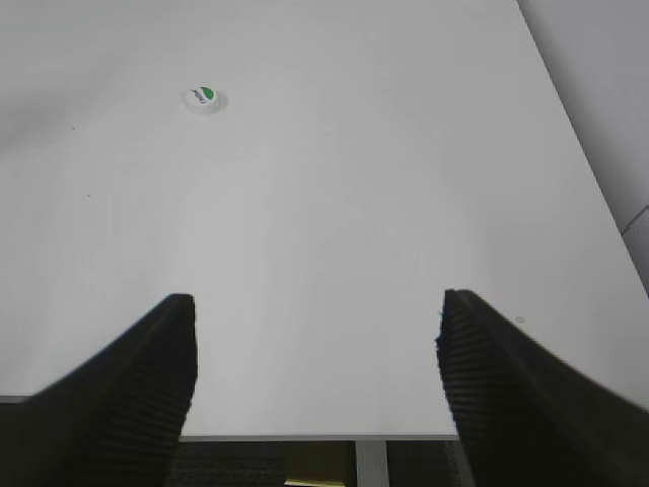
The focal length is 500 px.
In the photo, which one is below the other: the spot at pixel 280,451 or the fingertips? the spot at pixel 280,451
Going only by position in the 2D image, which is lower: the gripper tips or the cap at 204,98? the gripper tips
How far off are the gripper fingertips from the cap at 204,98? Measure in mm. 409 mm
